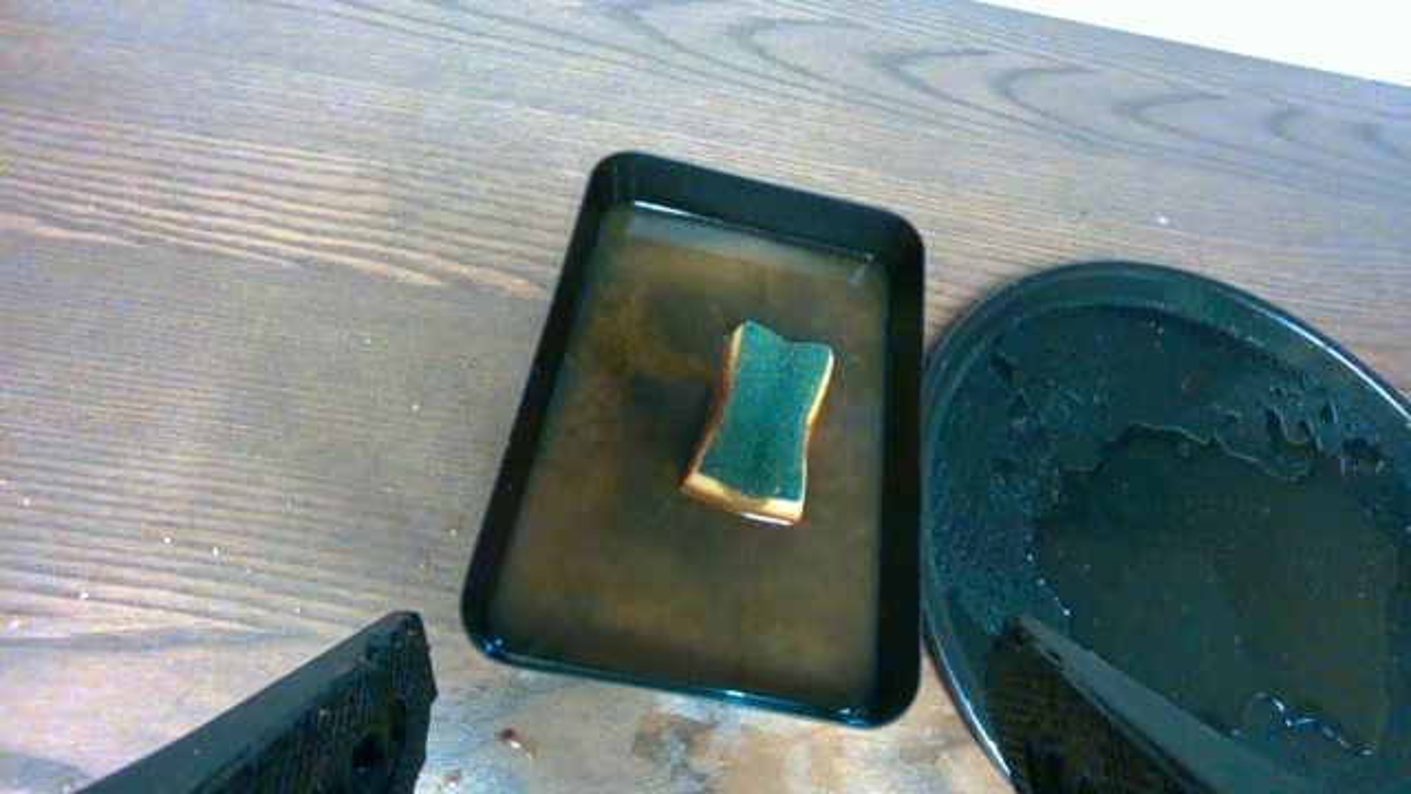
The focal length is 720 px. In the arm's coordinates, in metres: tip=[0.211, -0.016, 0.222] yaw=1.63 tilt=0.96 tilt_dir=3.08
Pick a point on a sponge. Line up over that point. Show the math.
Sponge: pixel (746, 475)
Spot straight below the gripper: (610, 735)
Gap right in the picture ≈ 0.051 m
Gap up in the picture ≈ 0.107 m
Picture right, in the arm's axes = (cos(yaw), sin(yaw)) = (cos(1.63), sin(1.63)) = (-0.059, 0.998)
Picture up, in the arm's axes = (-sin(yaw), cos(yaw)) = (-0.998, -0.059)
Move = gap right · picture right + gap up · picture up = 0.051 · (-0.059, 0.998) + 0.107 · (-0.998, -0.059) = (-0.110, 0.045) m
Target = tip + move = (0.211, -0.016) + (-0.110, 0.045) = (0.101, 0.029) m
Length of the move = √((-0.110)² + 0.045²) = 0.119 m
Already lined up (within 0.02 m)? 0.119 ≥ 0.02, so no
